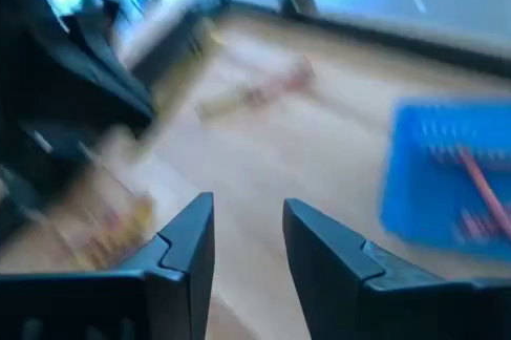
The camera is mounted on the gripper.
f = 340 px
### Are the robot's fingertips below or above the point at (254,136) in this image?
below

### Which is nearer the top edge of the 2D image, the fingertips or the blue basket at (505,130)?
the blue basket at (505,130)

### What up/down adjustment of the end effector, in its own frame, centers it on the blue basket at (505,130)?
down: 0.9 inches

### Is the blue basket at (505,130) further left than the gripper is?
no

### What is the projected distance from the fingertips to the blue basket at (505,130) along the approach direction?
6.2 inches

